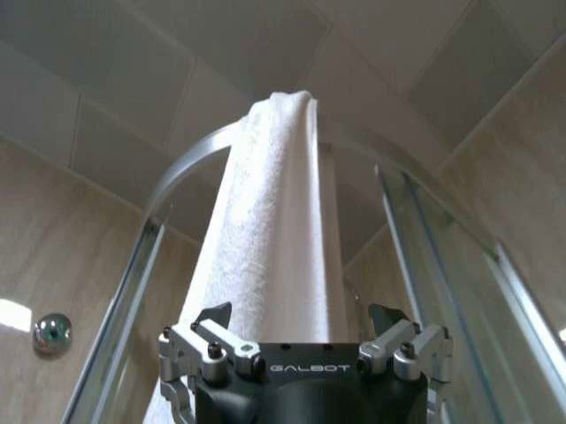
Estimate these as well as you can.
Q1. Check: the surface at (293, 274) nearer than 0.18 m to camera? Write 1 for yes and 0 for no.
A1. 0

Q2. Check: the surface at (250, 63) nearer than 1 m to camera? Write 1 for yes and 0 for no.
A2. 1

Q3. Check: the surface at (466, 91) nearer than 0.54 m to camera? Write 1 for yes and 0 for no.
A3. 0

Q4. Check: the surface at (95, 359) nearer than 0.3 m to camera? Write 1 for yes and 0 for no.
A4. 0

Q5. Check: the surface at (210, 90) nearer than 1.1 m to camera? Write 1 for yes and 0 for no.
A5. 1

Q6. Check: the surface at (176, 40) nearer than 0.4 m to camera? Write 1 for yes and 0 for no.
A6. 0

